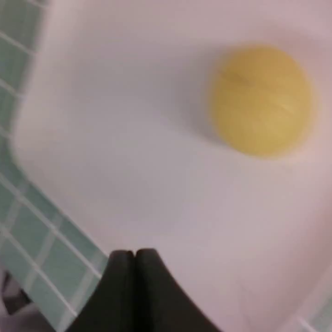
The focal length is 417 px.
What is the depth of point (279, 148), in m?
0.223
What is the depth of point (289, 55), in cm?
24.5
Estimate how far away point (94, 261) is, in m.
0.342
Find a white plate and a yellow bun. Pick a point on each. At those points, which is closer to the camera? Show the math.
White plate: at (136, 152), depth ≈ 31.7 cm
Yellow bun: at (261, 100), depth ≈ 22.3 cm
Compare the depths: 22.3 < 31.7
Answer: yellow bun
